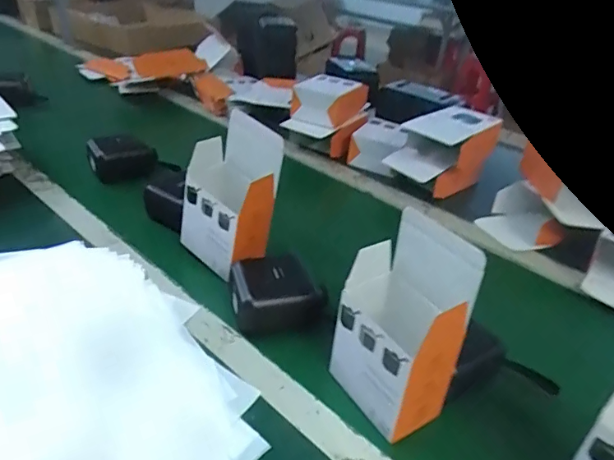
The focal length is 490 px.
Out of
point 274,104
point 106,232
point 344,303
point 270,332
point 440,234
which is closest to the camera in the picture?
point 440,234

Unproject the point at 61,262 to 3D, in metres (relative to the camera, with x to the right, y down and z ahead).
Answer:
(-0.309, 0.041, 0.614)

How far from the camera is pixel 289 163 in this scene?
805mm

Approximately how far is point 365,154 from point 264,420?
578 millimetres

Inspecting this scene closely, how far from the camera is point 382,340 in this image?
417mm

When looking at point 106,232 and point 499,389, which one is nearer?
point 499,389

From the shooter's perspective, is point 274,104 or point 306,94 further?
point 274,104

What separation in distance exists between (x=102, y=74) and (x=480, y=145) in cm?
106.1

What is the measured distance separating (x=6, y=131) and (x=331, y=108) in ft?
1.771

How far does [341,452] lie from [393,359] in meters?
0.096

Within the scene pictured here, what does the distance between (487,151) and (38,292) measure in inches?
29.10

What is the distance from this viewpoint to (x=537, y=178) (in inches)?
31.73

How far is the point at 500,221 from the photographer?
2.659 ft

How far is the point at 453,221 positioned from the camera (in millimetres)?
777

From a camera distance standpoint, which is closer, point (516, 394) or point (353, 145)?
point (516, 394)

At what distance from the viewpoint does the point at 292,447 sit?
42.4 centimetres

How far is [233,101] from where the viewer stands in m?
1.090

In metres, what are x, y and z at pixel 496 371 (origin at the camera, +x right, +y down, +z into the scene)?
(0.193, 0.145, 0.498)

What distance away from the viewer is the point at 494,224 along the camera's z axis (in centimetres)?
81.2

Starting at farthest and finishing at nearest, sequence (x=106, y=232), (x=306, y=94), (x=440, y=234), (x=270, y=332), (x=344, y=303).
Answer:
(x=306, y=94) → (x=106, y=232) → (x=270, y=332) → (x=344, y=303) → (x=440, y=234)

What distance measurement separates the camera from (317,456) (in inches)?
16.49

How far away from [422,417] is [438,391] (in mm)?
31

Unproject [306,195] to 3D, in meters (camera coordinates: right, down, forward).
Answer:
(-0.001, -0.061, 0.866)
